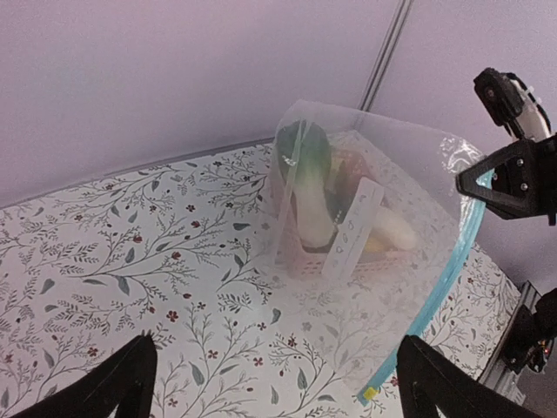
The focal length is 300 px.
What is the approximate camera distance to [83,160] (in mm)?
502

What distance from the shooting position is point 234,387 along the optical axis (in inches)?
13.14

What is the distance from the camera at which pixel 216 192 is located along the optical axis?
57.5cm

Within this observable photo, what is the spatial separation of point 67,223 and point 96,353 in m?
0.25

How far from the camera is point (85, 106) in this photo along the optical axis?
437 millimetres

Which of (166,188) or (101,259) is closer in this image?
(101,259)

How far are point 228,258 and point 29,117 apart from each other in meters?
0.43

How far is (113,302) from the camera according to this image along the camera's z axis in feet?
1.22

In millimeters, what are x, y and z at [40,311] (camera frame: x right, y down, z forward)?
(-346, 156, 323)

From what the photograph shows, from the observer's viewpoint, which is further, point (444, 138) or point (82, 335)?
point (82, 335)

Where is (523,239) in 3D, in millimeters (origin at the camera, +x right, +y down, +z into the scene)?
(657, 90, 594)

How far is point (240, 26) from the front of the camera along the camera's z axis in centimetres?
50.7

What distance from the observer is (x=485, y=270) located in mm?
591

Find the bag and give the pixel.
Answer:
(392, 279)

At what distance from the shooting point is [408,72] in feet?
2.48

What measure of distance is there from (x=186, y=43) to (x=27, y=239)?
1.490ft

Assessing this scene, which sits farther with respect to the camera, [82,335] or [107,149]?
[107,149]

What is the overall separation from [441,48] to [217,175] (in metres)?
0.68
